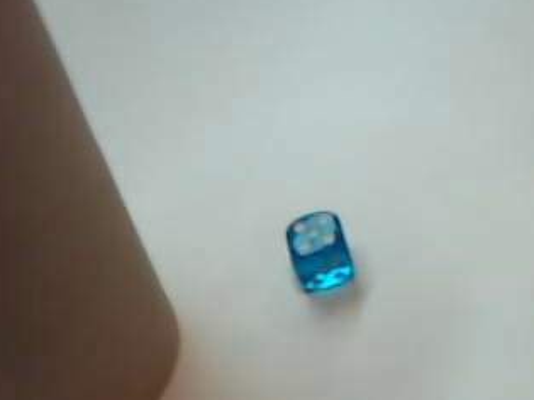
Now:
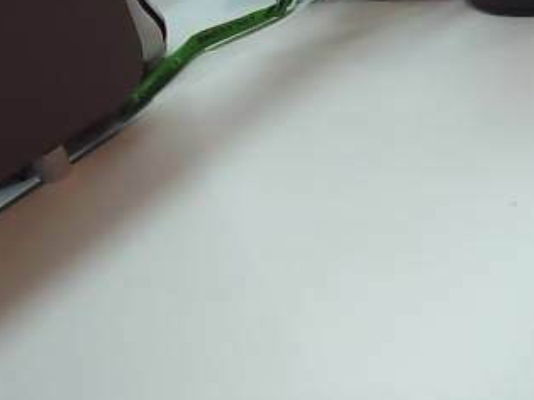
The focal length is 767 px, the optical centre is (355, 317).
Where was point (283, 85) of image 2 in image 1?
out of view
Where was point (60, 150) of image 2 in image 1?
out of view
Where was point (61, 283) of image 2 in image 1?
out of view
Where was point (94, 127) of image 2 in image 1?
out of view
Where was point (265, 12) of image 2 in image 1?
out of view
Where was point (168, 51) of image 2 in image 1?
out of view
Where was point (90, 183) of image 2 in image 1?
out of view
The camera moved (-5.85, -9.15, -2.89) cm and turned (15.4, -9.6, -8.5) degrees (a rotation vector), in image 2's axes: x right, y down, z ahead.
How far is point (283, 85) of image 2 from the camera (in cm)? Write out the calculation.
Match in image 1: out of view, so can't triangulate
Depth ~ 57.7 cm
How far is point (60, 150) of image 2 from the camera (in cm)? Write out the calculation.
Match in image 1: out of view, so can't triangulate
Depth ~ 52.2 cm
